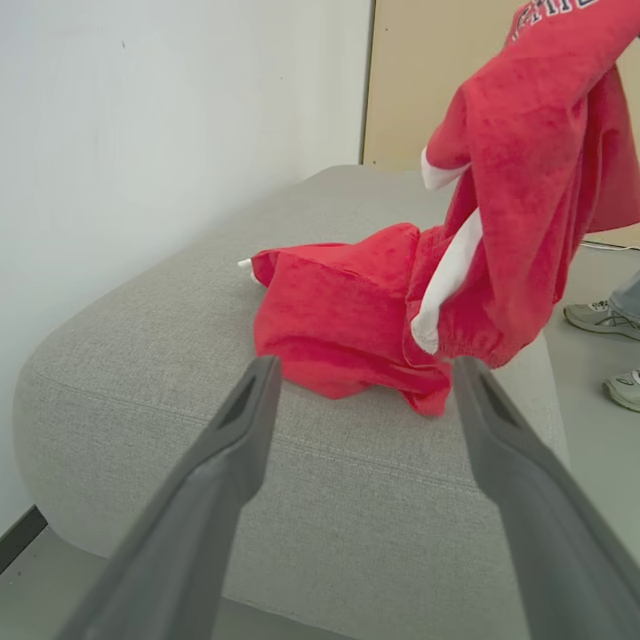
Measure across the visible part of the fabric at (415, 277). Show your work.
True size ≈ 29.2 cm
Edge pixels: (301, 384), (620, 87)
Size in pixels = √((620 − 301)² + (384 − 87)²) = 436 px
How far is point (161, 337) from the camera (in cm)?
41.1
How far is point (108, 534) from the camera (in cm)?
41.4
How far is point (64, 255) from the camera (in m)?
0.532
